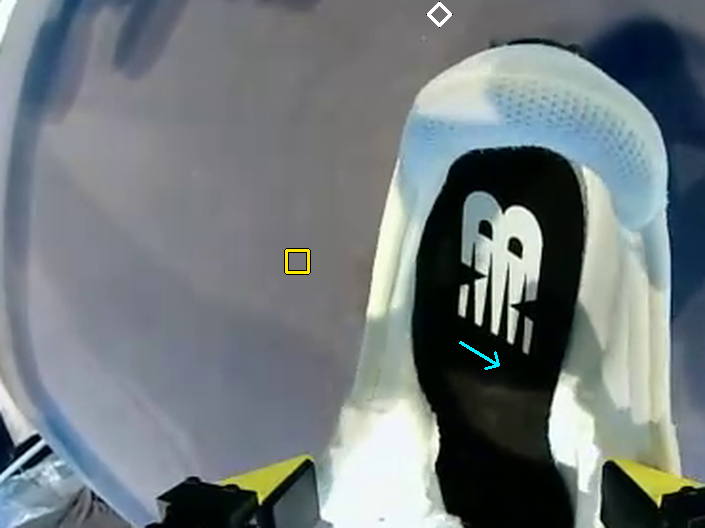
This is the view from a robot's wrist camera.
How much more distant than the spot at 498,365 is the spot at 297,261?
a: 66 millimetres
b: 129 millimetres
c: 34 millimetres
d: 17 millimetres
a

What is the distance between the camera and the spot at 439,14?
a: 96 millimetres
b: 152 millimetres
b

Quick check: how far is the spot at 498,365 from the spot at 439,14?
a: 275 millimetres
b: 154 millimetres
b

